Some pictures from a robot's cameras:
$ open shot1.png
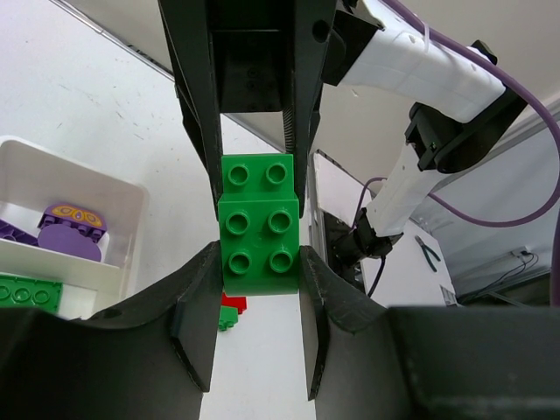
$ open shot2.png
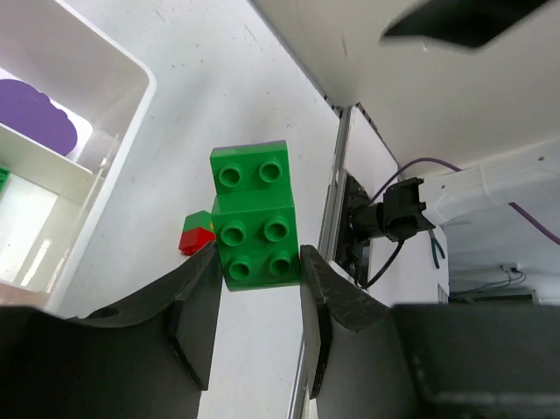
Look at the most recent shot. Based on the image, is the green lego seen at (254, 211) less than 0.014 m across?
No
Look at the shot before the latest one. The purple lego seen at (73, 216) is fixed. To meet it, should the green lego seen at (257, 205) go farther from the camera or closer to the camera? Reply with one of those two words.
Farther
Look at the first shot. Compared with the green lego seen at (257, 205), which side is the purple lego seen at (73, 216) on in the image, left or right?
Left
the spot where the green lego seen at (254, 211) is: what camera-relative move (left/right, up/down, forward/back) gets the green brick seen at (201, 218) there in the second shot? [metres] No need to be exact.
Right: 0.07 m; up: 0.01 m; back: 0.22 m
